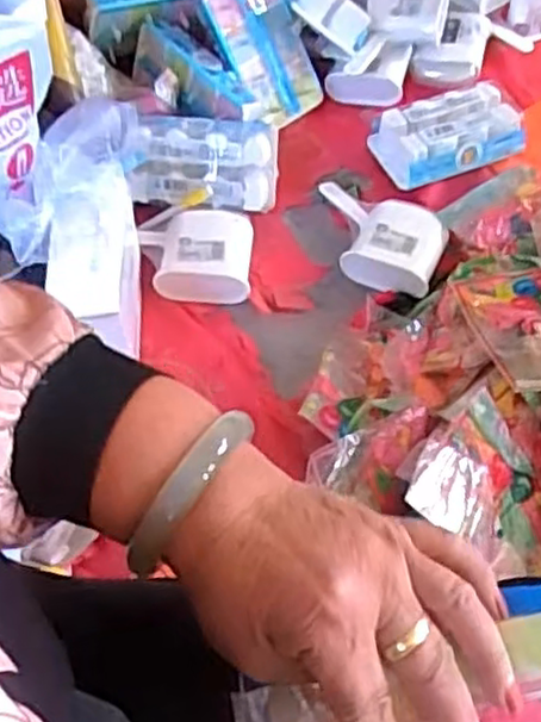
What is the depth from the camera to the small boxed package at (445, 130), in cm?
107.0
